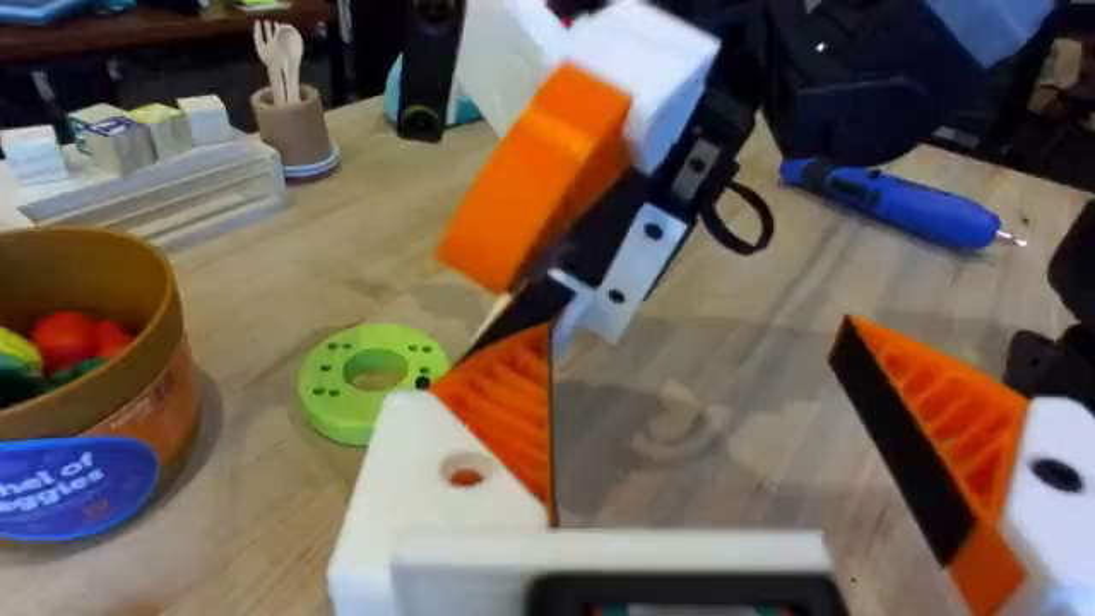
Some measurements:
[INFO] the screwdriver @ [890, 195] - width: 1.8 inches.
[INFO] the bench @ [751, 426] or the screwdriver @ [890, 195] in front: The bench.
